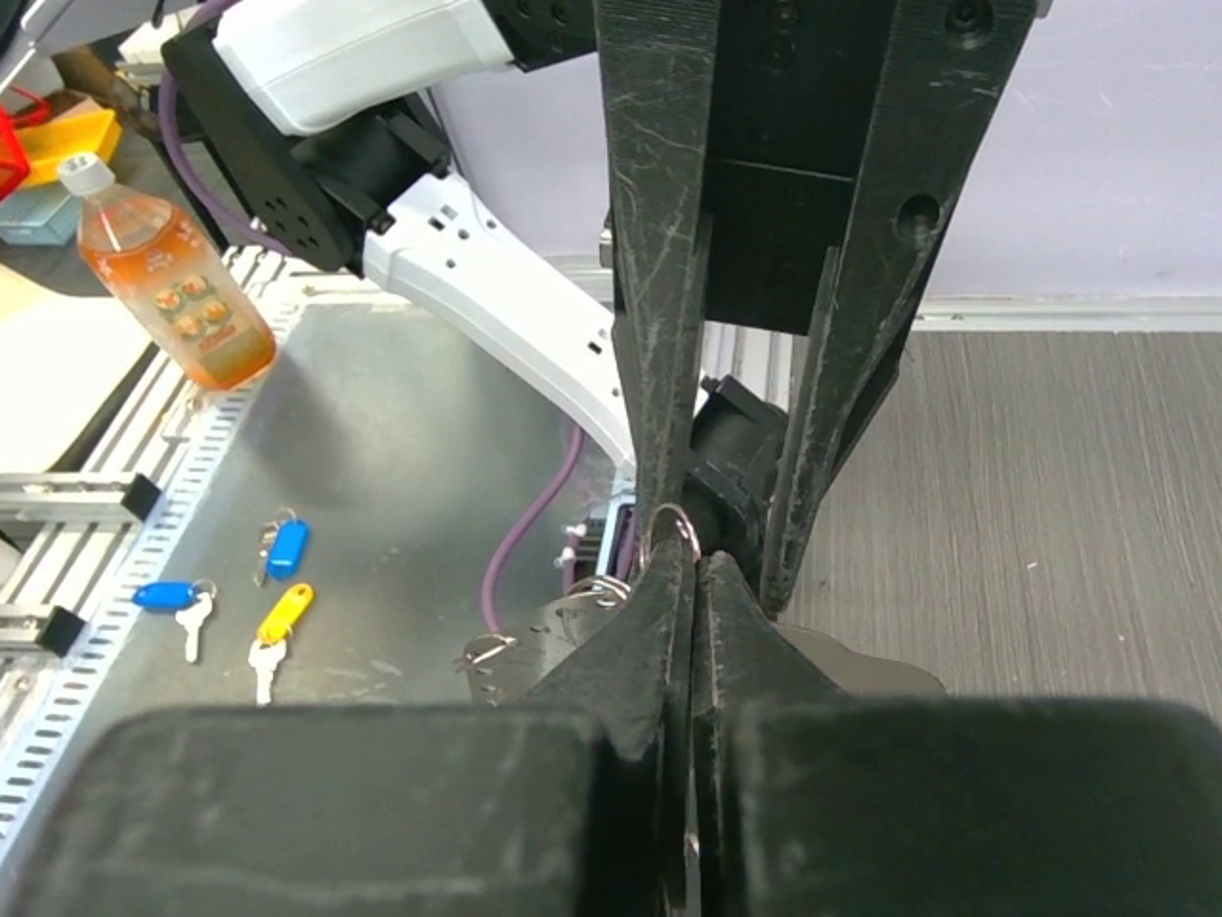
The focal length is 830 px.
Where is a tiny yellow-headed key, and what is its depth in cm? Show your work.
Pixel: (285, 612)
Endpoints: (265, 642), (307, 585)
Span in the image = √((307 - 265)² + (642 - 585)²) = 71 px
Real span ≈ 4.7 cm
Distance from the camera = focal length · real span / span in the image = 830 · 4.7 / 71 = 54.9 cm
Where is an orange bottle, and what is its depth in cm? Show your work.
Pixel: (157, 266)
Endpoints: (124, 301), (200, 231)
Span in the image = √((200 - 124)² + (301 - 231)²) = 103 px
Real span ≈ 7.7 cm
Distance from the camera = focal length · real span / span in the image = 830 · 7.7 / 103 = 62.0 cm
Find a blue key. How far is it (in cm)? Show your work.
Pixel: (285, 553)
Endpoints: (277, 577), (297, 517)
Span in the image = √((297 - 277)² + (577 - 517)²) = 63 px
Real span ≈ 4.8 cm
Distance from the camera = focal length · real span / span in the image = 830 · 4.8 / 63 = 63.2 cm
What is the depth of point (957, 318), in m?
0.706
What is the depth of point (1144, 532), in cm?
55.6
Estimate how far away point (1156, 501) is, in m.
0.568
